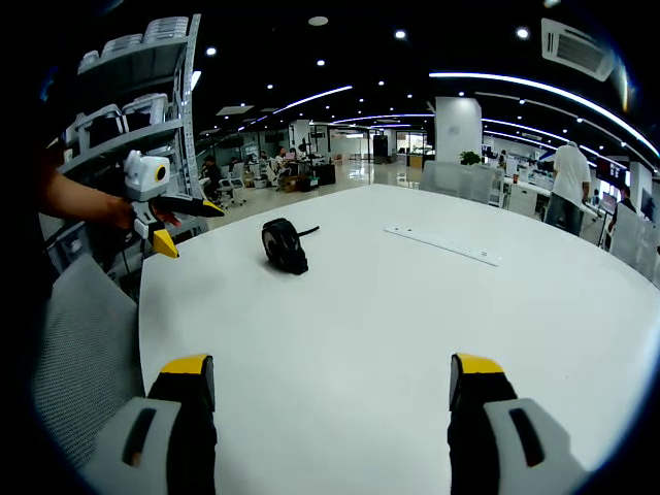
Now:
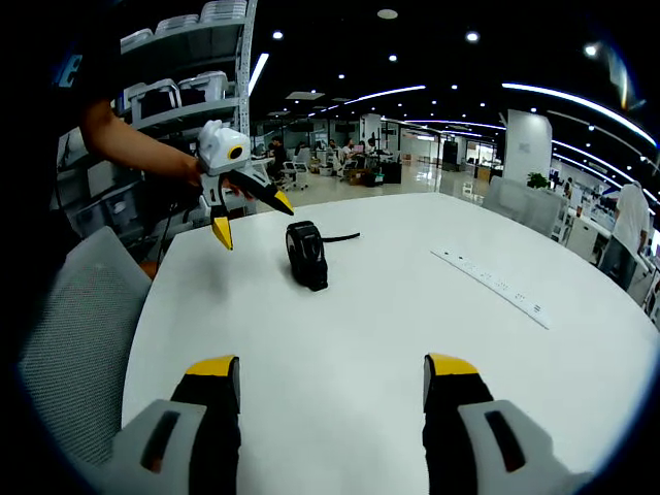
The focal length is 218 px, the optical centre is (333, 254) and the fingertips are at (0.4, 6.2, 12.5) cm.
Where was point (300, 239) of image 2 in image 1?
[279, 233]
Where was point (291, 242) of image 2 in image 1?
[270, 238]
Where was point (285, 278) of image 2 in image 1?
[267, 271]
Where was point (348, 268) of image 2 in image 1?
[318, 255]
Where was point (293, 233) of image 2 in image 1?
[271, 229]
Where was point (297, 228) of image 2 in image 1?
[273, 225]
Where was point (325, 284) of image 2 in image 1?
[306, 267]
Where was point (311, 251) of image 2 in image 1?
[291, 240]
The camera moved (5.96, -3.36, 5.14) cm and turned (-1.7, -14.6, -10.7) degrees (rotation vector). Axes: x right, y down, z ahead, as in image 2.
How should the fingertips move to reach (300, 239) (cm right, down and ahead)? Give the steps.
Same point in image 1: (279, 233)
Lens distortion: small
With the camera's turn undone = (279, 233) rotated by (1.7, 14.6, 10.7) degrees = (340, 223)
Parallax in x = 340 - 300 = 40 px
Pixels from centre = 340 - 333 = 7 px
Depth = (focal length * move right - pixels from centre * move ahead) / parallax = (218 * 5.96 - 7 * 5.14) / 40 = (1299.28 - 35.98) / 40 = 1263.3 / 40 = 31.6 cm
Right of the camera = (x - centre x) * depth / focal length = (300 - 333) * 31.6 / 218 = -4.8 cm
Down from the camera = (y - centre y) * depth / focal length = (239 - 254) * 31.6 / 218 = -2.2 cm
Offset = (right, down, depth) - fingertips = (-4.8, -2.2, 31.6) - (0.4, 6.2, 12.5) = (-5.2, -8.4, 19.1) cm
Between the fingers? no
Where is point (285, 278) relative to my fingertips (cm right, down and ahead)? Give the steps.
Same point in image 1: (267, 271)
Lens distortion: small
With the camera's turn undone = (267, 271) rotated by (1.7, 14.6, 10.7) degrees = (323, 257)
Parallax in x = 323 - 285 = 38 px
Pixels from centre = 323 - 333 = -10 px
Depth = (focal length * move right - pixels from centre * move ahead) / parallax = (218 * 5.96 - (-10) * 5.14) / 38 = (1299.28 - (-51.4)) / 38 = 1350.68 / 38 = 35.5 cm
Right of the camera ~ -8.0 cm
Down from the camera ~ 4.1 cm
Offset = (right, down, depth) - fingertips = (-8.0, 4.1, 35.5) - (0.4, 6.2, 12.5) = (-8.4, -2.1, 23.0) cm
Between the fingers? no
